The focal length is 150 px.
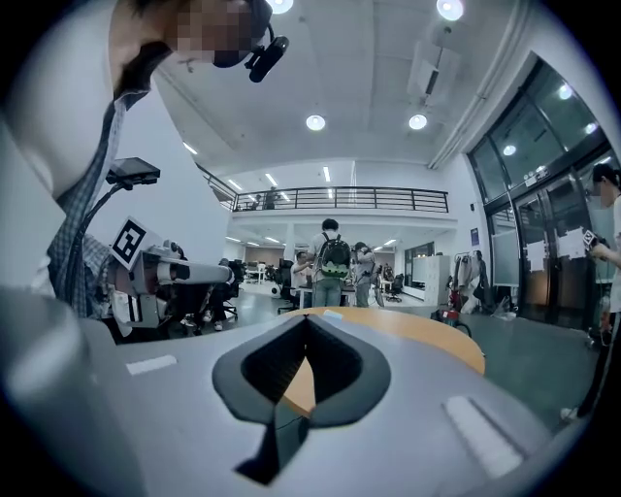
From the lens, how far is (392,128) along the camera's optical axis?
2.923 metres

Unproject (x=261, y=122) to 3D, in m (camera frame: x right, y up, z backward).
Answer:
(-1.337, 3.358, -3.161)

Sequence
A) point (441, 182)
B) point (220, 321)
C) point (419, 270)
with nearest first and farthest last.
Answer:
point (220, 321)
point (441, 182)
point (419, 270)

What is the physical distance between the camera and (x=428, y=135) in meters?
2.660

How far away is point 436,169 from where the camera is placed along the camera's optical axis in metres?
3.187

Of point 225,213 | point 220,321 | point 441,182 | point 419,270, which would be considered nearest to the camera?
point 220,321

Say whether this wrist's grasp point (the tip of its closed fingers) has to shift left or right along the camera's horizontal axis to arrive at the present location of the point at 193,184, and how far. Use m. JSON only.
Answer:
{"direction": "left", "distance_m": 1.579}

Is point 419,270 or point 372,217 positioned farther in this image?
point 419,270

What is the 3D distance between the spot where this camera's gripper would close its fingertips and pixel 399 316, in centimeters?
88.8

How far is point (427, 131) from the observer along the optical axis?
2.576 m

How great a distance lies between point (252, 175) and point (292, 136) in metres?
2.486

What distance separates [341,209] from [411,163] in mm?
2679

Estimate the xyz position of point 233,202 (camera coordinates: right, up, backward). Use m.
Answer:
(-2.472, 1.417, -4.259)

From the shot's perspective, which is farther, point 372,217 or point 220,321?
point 372,217

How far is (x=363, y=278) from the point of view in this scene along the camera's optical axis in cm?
211.5

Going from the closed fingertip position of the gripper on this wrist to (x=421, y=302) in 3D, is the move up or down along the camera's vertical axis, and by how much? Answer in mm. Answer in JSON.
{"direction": "down", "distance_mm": 1555}

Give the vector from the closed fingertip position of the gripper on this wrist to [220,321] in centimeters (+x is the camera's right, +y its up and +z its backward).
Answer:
(-106.2, -83.6, -136.3)

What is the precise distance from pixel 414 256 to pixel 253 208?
19.847 ft

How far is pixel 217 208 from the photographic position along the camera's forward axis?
2184 mm

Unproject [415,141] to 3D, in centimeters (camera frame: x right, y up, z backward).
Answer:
(282.4, 284.8, -294.1)

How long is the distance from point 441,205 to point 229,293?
5094mm

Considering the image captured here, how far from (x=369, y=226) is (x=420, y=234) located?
1687 millimetres

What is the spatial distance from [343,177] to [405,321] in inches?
210.91

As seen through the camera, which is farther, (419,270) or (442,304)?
(419,270)

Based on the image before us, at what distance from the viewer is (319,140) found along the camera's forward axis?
3.598 m

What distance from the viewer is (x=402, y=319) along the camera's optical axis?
27.07 inches

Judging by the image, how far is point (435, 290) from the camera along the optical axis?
3054 mm
